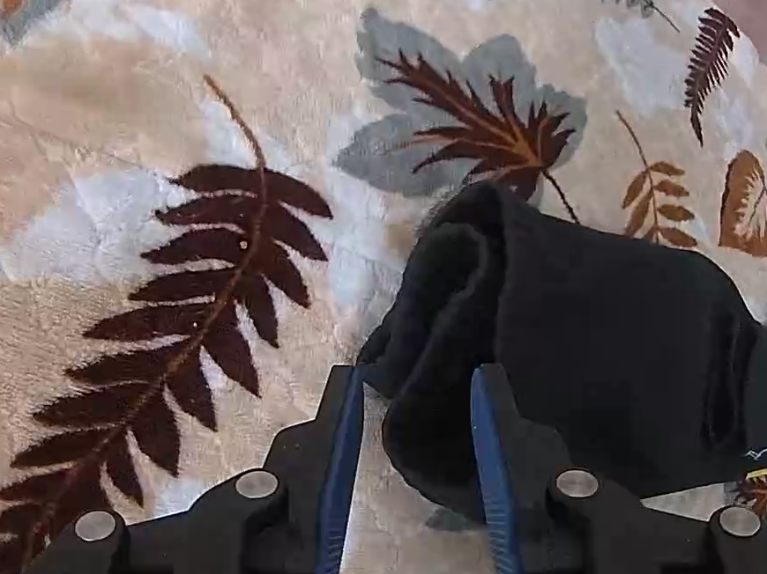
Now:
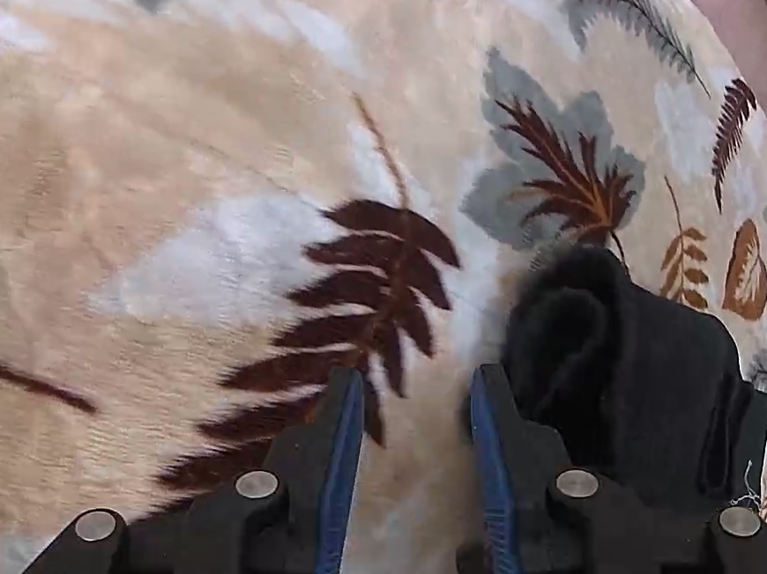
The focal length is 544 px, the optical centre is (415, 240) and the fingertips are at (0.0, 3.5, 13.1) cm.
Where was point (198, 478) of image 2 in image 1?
[67, 416]
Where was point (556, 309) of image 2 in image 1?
[436, 246]
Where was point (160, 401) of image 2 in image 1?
[35, 349]
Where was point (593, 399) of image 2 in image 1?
[488, 337]
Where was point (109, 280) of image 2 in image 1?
out of view
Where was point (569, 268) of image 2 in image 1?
[464, 206]
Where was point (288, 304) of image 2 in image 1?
[142, 262]
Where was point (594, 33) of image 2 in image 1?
out of view
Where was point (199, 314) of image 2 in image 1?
[64, 276]
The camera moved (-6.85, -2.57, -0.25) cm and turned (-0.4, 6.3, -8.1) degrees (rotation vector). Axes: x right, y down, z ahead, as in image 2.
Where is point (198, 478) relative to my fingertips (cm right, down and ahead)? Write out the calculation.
Match in image 1: (67, 416)
Lens distortion: too large to triangulate
Depth ≈ 12.5 cm
Right of the camera ≈ -5.7 cm
Down from the camera ≈ 6.3 cm
From the fingertips = (right, down, depth) − fingertips = (-5.7, 6.3, 12.5) − (0.0, 3.5, 13.1) = (-5.7, 2.8, -0.6) cm
Would the fingertips close on that exact spot? no
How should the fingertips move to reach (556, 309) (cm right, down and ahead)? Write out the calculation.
Match in image 1: (436, 246)
Lens distortion: small
With the camera's turn undone = (436, 246) rotated by (0.4, -6.3, 8.1) degrees = (376, 241)
Shift in x = 376 − 556 = -180 px
Pixels from centre = 376 − 415 = -39 px
Depth = (focal length × move right − pixels from centre × move ahead) ÷ shift = (544 × (-6.85) − (-39) × (-0.25)) ÷ (-180) = (-3726.4 − 9.75) ÷ (-180) = -3736.15 ÷ (-180) = 20.8 cm
Right of the camera ≈ 5.6 cm
Down from the camera ≈ 2.7 cm
From the fingertips = (right, down, depth) − fingertips = (5.6, 2.7, 20.8) − (0.0, 3.5, 13.1) = (5.6, -0.8, 7.7) cm
Would the fingertips close on that exact spot? no
